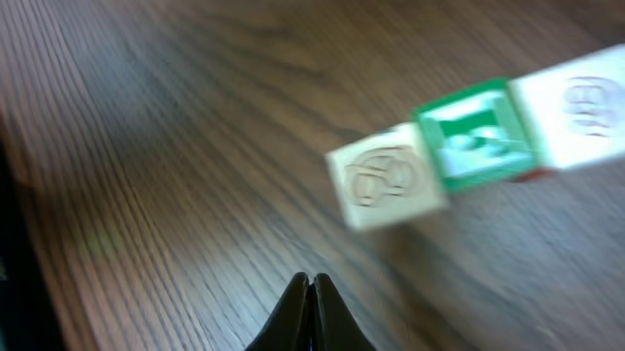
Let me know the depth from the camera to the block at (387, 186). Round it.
Looks like 4 in.

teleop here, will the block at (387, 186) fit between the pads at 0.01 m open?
No.

